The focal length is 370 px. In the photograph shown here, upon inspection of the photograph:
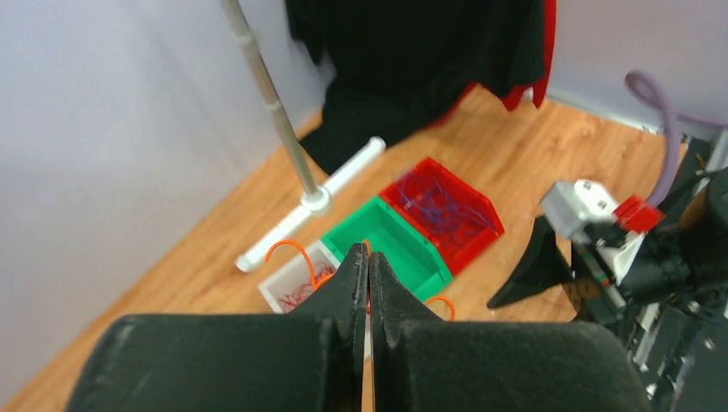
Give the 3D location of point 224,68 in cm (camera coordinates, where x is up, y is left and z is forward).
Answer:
(25.0, 25.8, 65.1)

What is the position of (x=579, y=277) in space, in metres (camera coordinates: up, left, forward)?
(-0.058, -0.179, 0.314)

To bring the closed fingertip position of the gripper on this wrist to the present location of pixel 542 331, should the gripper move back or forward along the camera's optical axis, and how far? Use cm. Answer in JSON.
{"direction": "back", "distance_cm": 11.5}

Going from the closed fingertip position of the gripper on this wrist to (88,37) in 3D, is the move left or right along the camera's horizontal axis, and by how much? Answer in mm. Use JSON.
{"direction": "left", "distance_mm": 369}

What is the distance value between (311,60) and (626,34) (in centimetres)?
61.5

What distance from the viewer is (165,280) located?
691 millimetres

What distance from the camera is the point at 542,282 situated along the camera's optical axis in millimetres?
367

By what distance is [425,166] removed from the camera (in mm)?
652

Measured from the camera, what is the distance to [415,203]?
0.68 meters

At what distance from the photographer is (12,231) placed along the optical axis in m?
0.51

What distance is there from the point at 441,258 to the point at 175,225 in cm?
51.4

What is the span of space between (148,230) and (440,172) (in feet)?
1.77

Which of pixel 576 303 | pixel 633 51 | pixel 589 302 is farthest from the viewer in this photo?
pixel 633 51

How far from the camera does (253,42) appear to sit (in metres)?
0.44

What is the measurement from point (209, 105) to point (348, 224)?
333 millimetres

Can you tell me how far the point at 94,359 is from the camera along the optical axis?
32 mm

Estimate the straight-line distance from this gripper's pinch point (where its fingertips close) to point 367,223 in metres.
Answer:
0.50

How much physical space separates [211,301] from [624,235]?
0.63 metres

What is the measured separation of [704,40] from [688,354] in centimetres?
51.5

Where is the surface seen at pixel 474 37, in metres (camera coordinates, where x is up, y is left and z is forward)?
(0.277, -0.166, 0.591)

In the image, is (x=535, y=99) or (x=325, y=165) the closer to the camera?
(x=535, y=99)

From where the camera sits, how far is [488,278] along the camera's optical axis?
1.966ft

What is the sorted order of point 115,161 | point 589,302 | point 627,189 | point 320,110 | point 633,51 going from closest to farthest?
point 589,302 → point 115,161 → point 627,189 → point 633,51 → point 320,110

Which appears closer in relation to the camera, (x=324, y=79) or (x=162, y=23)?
(x=162, y=23)

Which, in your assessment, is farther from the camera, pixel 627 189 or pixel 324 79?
pixel 324 79

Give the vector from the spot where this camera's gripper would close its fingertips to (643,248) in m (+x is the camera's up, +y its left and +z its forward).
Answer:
(-0.012, -0.219, 0.144)

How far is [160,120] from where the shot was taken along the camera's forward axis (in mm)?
604
